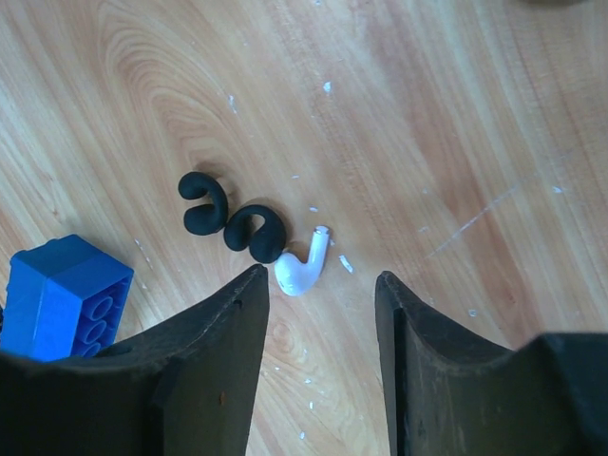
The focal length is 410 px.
hand lined up w/ the blue brick to within 2 inches? Answer yes or no.
no
Would you need to slide right to line up with the white earbud? Answer yes or no.
no
What depth does the camera see the blue brick at? Report lengths in inches. Round it.
7 inches
